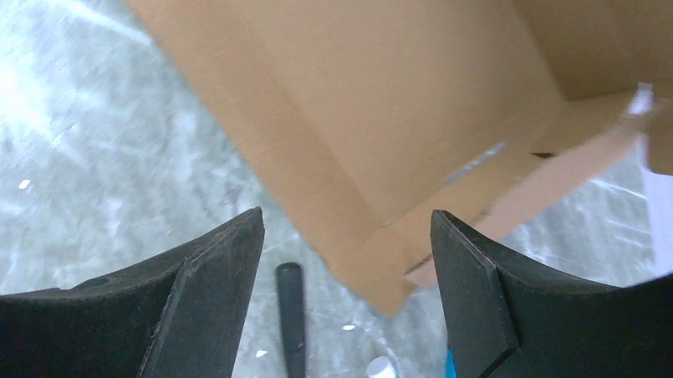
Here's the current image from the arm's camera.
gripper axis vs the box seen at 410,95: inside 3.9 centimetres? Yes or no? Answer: No
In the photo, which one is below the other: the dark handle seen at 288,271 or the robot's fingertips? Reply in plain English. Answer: In the photo, the dark handle seen at 288,271 is below the robot's fingertips.
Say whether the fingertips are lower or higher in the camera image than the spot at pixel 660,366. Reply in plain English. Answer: The fingertips are higher in the camera image.
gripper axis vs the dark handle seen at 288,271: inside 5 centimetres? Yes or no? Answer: No
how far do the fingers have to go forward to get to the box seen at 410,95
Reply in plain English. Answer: Along the tool axis, the box seen at 410,95 sits beyond the tool tip by 15 centimetres.
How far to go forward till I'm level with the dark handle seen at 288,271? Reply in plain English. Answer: The approach-axis offset between the TCP and the dark handle seen at 288,271 is 3 centimetres.
